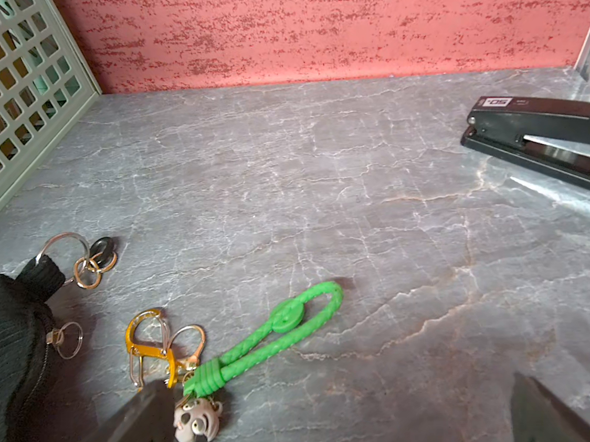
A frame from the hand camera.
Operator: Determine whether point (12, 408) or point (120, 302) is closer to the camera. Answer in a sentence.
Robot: Weighing point (12, 408) against point (120, 302) for camera distance, the nearer is point (12, 408).
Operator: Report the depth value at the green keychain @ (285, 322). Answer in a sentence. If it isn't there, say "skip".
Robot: Looking through the camera, the green keychain @ (285, 322) is about 20.7 cm away.
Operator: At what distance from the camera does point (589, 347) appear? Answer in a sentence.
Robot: Measured from the camera, point (589, 347) is 17.5 cm away.
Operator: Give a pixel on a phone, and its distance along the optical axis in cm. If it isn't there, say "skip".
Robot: skip
